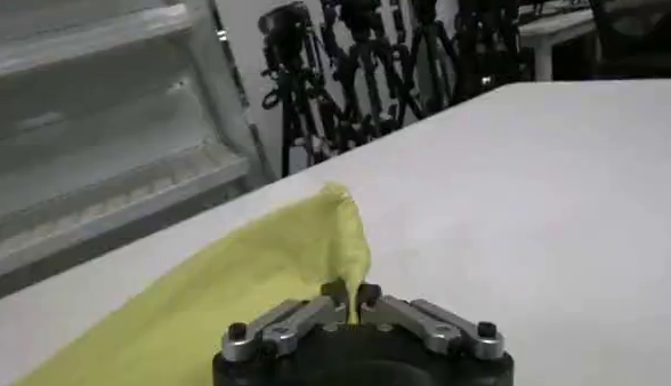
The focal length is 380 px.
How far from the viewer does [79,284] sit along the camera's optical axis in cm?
39.2

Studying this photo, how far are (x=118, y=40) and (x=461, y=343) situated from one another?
35.87 inches

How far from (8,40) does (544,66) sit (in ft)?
5.683

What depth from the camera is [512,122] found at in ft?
1.674

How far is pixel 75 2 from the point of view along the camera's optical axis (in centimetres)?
104.6

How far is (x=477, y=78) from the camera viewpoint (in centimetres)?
127.7

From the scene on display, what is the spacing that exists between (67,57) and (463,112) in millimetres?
786

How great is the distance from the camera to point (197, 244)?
408 mm

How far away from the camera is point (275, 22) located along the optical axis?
1.037m

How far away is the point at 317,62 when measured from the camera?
3.242ft

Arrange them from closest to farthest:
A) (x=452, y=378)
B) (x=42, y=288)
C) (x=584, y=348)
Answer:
(x=452, y=378) → (x=584, y=348) → (x=42, y=288)

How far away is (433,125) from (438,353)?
1.623 feet

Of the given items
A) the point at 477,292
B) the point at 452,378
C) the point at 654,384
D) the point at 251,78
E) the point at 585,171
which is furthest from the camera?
the point at 251,78

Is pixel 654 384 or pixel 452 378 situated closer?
pixel 452 378

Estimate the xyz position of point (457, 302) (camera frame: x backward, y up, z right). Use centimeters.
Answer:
(-23.5, -6.8, 7.6)

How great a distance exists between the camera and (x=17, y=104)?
1.003 metres

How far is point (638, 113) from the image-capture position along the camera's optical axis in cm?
43.0

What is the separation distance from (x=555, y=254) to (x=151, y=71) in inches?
47.30

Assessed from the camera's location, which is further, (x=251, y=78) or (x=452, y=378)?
(x=251, y=78)

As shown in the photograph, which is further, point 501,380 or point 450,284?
point 450,284

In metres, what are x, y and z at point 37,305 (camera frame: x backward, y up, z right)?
(-0.374, -0.115, -0.305)

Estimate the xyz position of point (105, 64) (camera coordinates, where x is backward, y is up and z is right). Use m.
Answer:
(-1.077, 0.373, -0.669)

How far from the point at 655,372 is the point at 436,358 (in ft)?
0.364
